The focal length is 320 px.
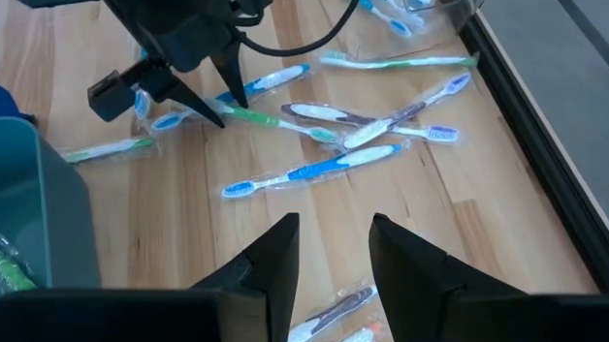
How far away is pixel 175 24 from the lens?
21.2cm

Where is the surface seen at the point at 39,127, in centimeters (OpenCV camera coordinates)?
(-28.3, -4.7, 33.5)

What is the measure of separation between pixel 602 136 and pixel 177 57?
1.753m

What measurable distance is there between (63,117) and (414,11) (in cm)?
43.2

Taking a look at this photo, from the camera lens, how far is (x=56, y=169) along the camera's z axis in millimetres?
252

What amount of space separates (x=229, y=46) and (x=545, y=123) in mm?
342

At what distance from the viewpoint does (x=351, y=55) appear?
0.377 m

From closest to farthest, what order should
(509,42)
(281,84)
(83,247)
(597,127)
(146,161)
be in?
(83,247) → (146,161) → (281,84) → (597,127) → (509,42)

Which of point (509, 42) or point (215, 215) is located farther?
point (509, 42)

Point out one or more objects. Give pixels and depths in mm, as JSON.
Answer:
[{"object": "green toothbrush", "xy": [272, 119], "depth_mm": 339}]

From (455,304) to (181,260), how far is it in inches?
10.56

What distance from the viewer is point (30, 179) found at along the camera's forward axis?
301 millimetres

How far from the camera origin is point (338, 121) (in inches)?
13.34

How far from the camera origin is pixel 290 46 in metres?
0.384

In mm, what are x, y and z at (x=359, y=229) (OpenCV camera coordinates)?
(51, 54, 293)

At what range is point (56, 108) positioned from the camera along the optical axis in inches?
13.55

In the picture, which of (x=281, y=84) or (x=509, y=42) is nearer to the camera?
(x=281, y=84)

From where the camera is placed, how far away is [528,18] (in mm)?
1616
